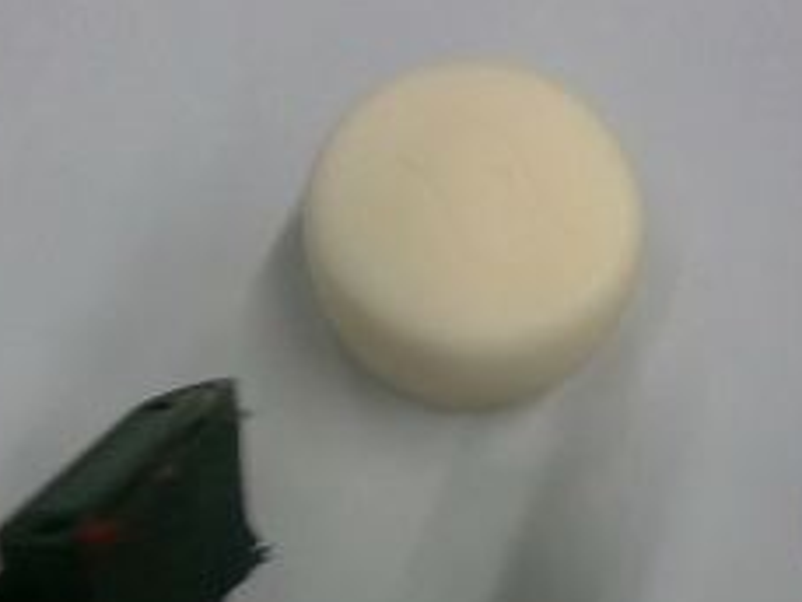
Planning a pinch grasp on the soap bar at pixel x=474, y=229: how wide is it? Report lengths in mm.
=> roughly 63 millimeters
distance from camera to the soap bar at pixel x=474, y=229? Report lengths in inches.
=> roughly 5.3 inches
